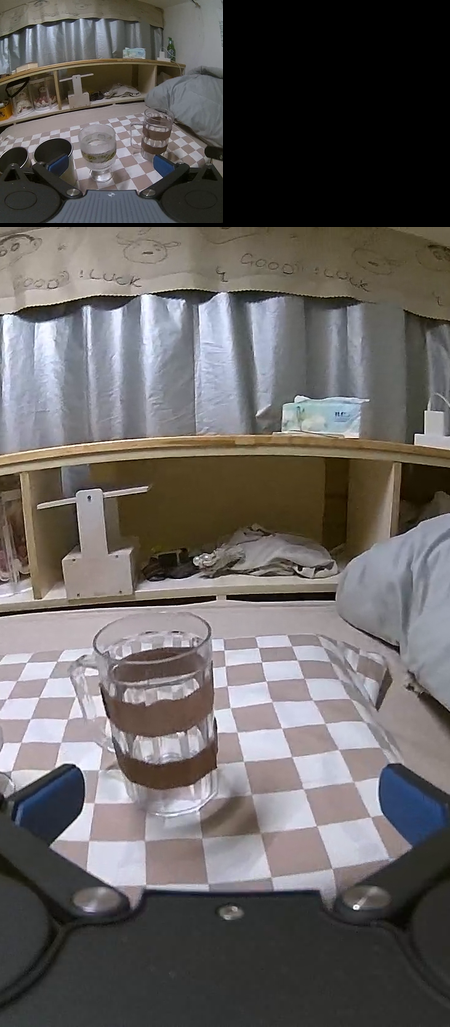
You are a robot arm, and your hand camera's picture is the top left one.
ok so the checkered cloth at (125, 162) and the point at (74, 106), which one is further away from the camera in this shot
point at (74, 106)

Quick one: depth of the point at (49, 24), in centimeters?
76.1

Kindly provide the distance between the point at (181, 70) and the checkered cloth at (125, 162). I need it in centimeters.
101.5

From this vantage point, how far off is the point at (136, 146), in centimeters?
37.1

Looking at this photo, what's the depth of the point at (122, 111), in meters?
0.738

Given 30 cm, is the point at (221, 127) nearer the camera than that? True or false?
false

